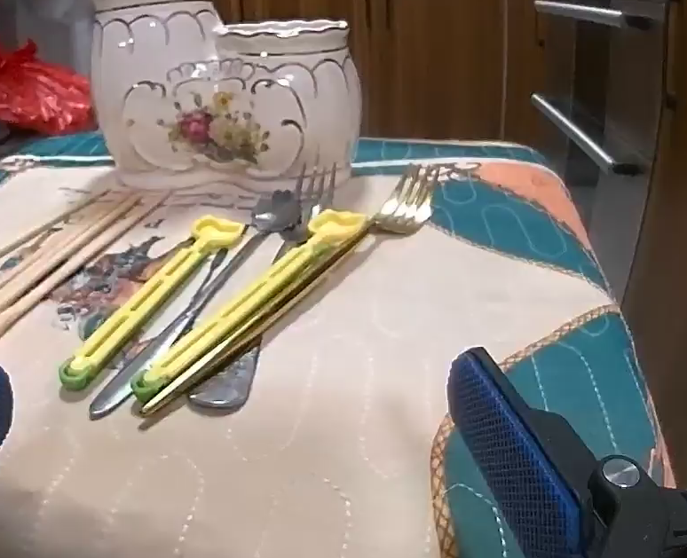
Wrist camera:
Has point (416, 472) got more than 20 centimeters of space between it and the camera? No
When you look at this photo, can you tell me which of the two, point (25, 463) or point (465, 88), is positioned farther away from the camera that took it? point (465, 88)
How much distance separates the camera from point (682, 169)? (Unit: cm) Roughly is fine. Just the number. 58
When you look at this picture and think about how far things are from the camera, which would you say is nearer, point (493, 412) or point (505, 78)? point (493, 412)
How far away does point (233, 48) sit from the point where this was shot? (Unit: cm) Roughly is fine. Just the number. 29
